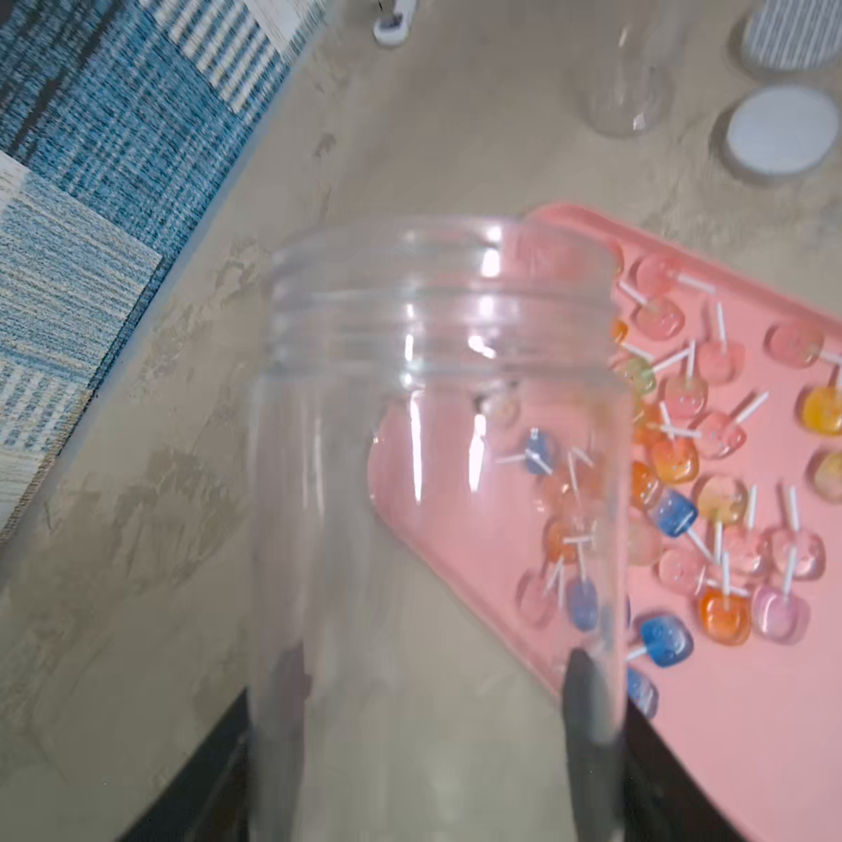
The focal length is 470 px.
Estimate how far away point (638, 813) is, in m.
0.06
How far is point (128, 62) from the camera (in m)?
0.36
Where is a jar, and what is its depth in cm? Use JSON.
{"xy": [439, 609], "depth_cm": 6.7}
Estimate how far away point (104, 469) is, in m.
0.39
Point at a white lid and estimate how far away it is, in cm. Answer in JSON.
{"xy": [785, 121], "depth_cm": 26.5}
